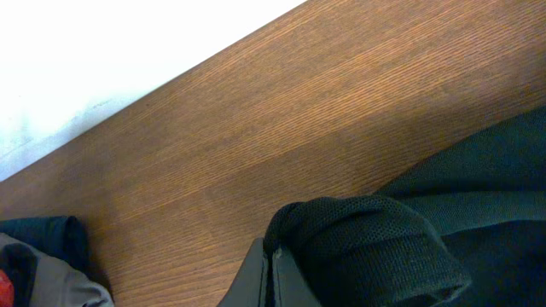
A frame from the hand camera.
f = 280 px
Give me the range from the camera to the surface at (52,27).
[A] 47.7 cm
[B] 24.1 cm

B

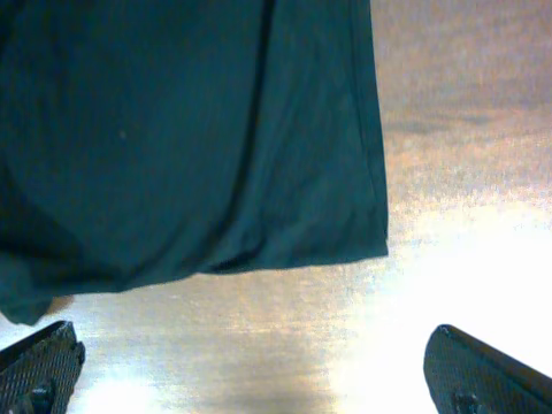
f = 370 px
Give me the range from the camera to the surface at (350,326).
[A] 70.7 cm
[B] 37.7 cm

B

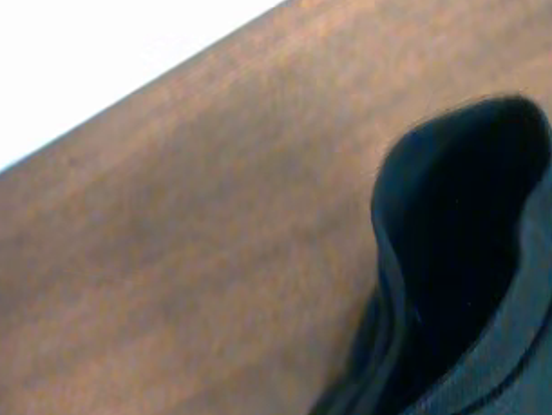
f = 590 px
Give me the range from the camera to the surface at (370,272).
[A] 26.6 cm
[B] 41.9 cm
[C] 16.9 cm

A

